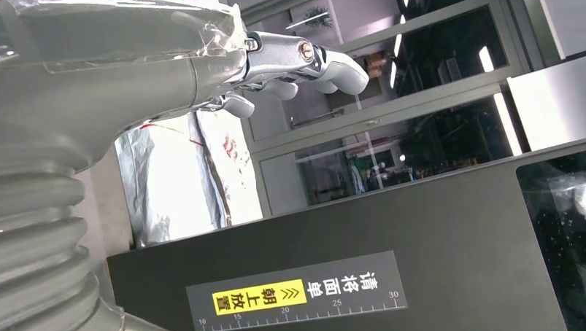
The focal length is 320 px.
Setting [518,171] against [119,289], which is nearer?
[518,171]

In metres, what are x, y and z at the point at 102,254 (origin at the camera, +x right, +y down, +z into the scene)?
(-0.212, 0.099, 0.344)

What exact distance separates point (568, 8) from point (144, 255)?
260.4 cm

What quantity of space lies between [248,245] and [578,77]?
235.7 cm

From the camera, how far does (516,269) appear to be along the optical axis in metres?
0.236

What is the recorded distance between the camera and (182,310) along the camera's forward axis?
317 mm

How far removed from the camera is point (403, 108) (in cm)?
228.8

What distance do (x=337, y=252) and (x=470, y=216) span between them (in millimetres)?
111

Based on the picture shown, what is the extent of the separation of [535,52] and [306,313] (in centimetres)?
244.4

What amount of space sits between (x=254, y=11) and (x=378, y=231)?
294.7 centimetres

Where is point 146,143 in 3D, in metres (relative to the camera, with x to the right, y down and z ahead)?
(-0.204, -0.030, 0.433)

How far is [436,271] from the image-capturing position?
252mm

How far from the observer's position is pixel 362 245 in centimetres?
26.9

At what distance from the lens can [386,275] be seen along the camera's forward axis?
263mm

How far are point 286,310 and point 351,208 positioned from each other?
0.112 m

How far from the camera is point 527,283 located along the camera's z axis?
23.4 centimetres

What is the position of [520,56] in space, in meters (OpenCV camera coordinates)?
(1.497, -0.718, 2.059)

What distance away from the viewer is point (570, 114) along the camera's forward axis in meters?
1.820

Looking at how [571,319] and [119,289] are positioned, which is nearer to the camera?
[571,319]

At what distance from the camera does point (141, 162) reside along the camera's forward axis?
42.9cm
